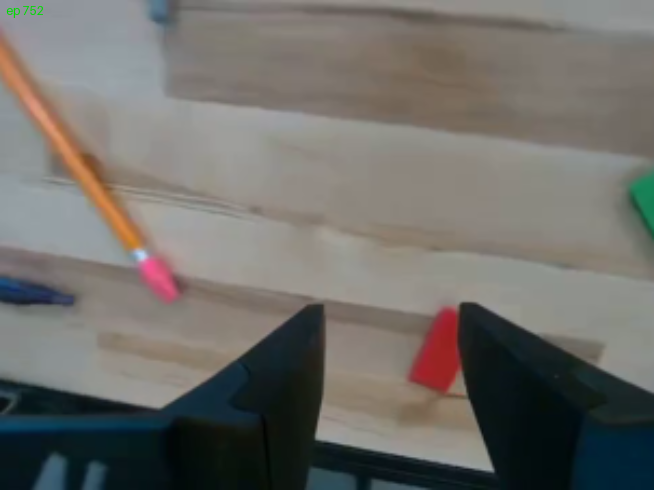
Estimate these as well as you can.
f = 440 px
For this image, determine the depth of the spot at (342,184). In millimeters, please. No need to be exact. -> roughly 200mm
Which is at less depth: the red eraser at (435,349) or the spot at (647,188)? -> the spot at (647,188)
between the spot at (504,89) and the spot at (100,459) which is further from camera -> the spot at (504,89)
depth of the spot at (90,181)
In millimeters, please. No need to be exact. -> roughly 221mm
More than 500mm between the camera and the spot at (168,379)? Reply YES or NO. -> NO
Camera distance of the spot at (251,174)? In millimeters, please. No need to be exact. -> roughly 207mm
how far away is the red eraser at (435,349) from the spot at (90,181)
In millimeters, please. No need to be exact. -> roughly 189mm
